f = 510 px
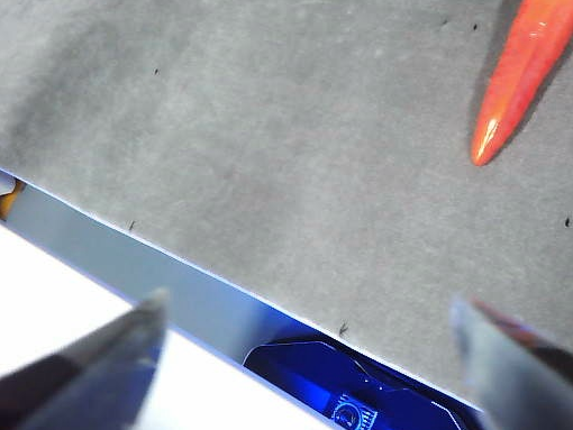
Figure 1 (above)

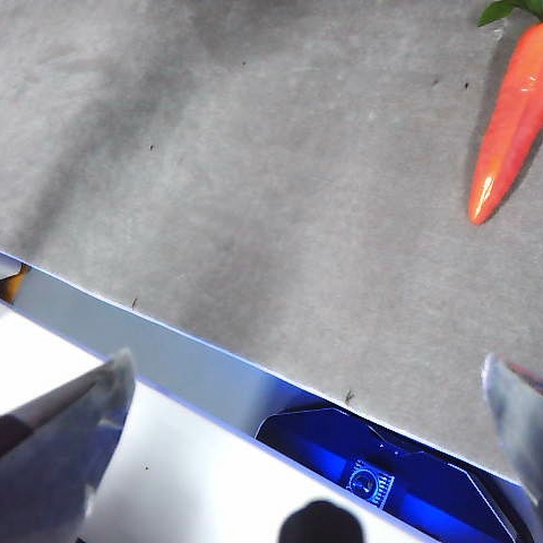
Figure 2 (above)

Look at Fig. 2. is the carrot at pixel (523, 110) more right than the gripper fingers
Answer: Yes
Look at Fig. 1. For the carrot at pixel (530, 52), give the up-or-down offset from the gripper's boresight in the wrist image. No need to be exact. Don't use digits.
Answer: Forty-eight millimetres up
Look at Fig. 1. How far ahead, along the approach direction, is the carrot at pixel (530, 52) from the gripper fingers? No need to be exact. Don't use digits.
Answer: Two hundred thirty-one millimetres
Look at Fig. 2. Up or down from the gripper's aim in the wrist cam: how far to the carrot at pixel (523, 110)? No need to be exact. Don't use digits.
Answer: Forty-nine millimetres up
